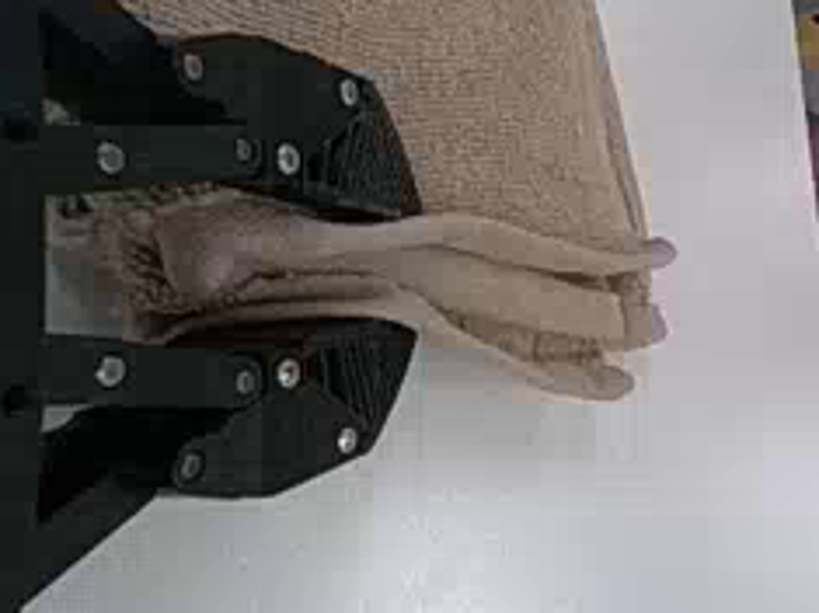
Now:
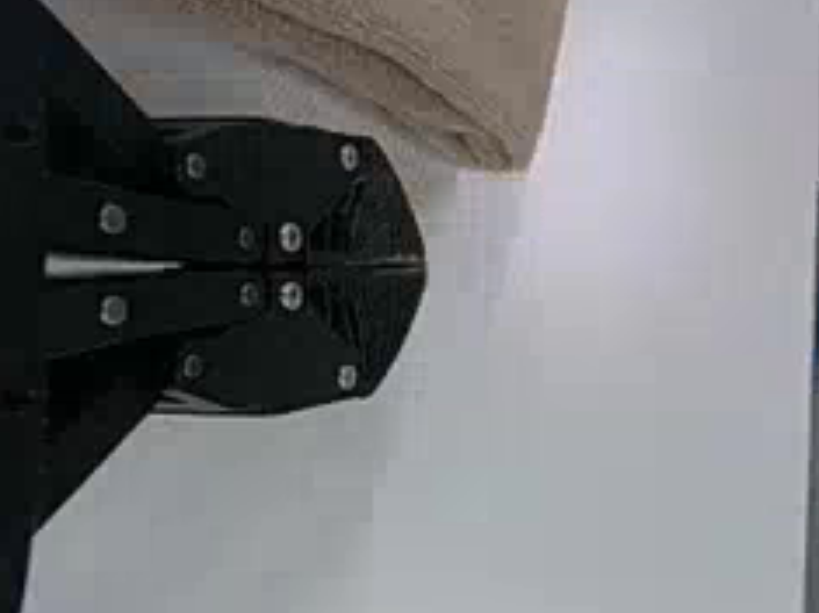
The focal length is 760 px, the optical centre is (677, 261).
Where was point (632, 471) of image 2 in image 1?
[691, 27]
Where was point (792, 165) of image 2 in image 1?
out of view
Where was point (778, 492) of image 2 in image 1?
[782, 77]
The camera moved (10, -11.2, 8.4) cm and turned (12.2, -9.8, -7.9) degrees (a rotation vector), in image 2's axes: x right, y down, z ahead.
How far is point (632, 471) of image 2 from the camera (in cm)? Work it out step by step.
Same point in image 1: (691, 27)
Lens distortion: small
Without the rotation = (691, 27) rotated by (-12.2, 9.8, 7.9) degrees = (840, 205)
Disparity in y = 205 - 471 = -266 px
Pixels from centre = 205 - 261 = -56 px
Depth = (focal length * move down - pixels from centre * move ahead) / disparity = (760 * (-11.2) - (-56) * 8.4) / (-266) = (-8512 - (-470.4)) / (-266) = -8041.6 / (-266) = 30.2 cm
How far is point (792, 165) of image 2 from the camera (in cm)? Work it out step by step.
Same point in image 1: out of view, so can't triangulate
Estimated depth: about 43.4 cm
